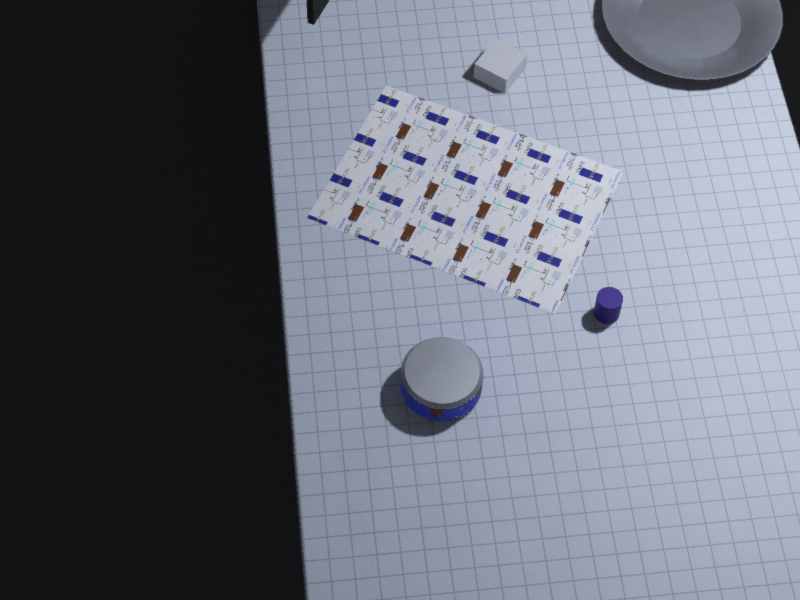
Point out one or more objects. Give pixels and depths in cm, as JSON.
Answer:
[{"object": "can", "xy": [441, 379], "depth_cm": 167.4}]

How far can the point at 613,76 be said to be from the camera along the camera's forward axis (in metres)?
1.937

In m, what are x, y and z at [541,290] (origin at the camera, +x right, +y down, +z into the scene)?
(0.153, -0.010, 1.775)

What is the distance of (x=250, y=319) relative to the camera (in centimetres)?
273.5

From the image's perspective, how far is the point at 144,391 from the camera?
2.660m

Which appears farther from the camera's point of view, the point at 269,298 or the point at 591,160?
the point at 269,298

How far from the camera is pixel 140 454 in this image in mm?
2599

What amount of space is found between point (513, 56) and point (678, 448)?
0.523m

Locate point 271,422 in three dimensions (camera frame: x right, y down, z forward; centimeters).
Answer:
(-20.6, 19.7, 263.2)

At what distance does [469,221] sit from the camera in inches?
71.74

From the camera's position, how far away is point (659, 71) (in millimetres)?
1914

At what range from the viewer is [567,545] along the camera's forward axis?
161.6 cm

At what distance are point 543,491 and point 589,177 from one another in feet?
1.308

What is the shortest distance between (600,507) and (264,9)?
75.4 cm

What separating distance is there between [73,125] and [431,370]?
4.807 ft

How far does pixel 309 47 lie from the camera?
6.415ft

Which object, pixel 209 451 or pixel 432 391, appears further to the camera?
pixel 209 451

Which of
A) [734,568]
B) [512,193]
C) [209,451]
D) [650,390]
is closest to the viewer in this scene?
[734,568]
